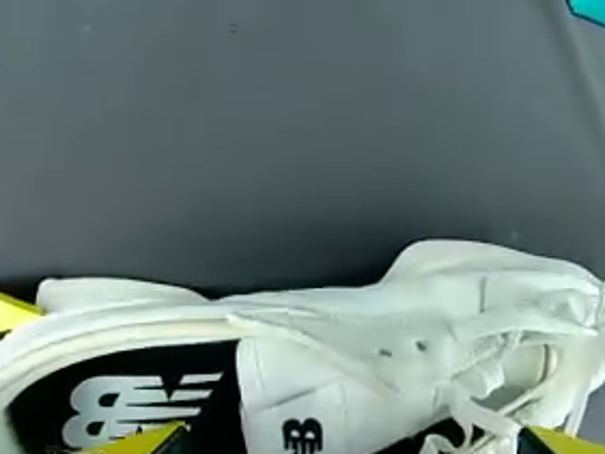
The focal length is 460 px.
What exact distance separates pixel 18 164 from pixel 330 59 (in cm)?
15.5

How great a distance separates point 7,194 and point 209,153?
0.096 m

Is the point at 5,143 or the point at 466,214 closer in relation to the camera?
the point at 5,143

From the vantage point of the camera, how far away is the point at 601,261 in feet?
0.821

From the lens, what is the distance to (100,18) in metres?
0.187

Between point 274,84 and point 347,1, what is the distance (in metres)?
0.066

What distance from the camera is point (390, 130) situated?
21.8 centimetres

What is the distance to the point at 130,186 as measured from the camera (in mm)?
185

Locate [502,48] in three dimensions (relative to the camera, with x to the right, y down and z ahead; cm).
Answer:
(11.9, -11.3, 24.3)

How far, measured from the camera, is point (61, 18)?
0.598 ft

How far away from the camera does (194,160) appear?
19.3 cm

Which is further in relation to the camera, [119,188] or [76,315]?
[119,188]

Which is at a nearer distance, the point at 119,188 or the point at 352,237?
the point at 119,188

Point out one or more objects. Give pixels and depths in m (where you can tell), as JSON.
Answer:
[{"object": "laces", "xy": [491, 422]}, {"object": "tongue", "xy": [308, 422], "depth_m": 0.121}]

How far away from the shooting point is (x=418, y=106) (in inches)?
8.79

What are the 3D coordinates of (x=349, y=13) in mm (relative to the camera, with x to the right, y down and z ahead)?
(22, -113, 219)

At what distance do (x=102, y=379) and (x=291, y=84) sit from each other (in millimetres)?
151

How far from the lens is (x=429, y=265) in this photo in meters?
0.199
